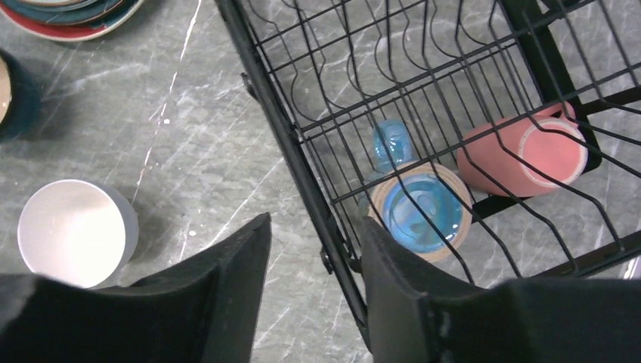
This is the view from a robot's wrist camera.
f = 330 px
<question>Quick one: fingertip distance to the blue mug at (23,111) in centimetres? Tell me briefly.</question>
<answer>It measures 40.5 centimetres.</answer>
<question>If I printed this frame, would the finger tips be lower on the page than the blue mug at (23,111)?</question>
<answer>Yes.</answer>
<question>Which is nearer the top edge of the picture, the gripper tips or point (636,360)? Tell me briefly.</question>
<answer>The gripper tips are closer to the top edge than point (636,360).</answer>
